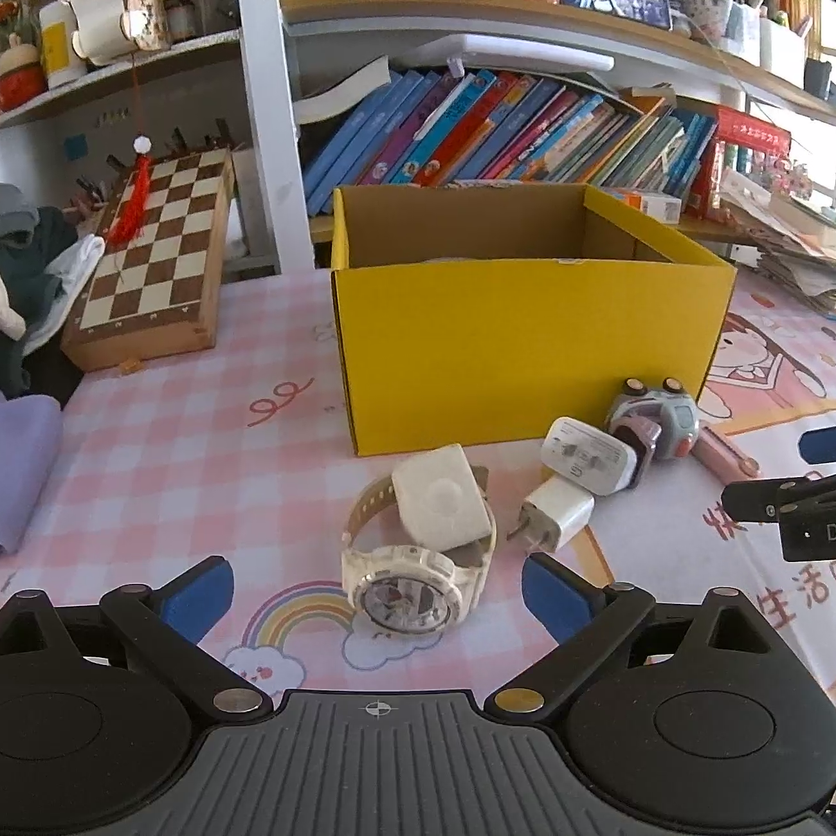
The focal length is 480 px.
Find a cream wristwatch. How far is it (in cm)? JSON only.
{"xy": [416, 590], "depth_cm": 18.0}
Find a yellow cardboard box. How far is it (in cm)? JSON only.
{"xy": [580, 294], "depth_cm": 22.4}
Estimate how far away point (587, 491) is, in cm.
22.3
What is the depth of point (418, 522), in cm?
19.2
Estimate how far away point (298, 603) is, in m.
0.218
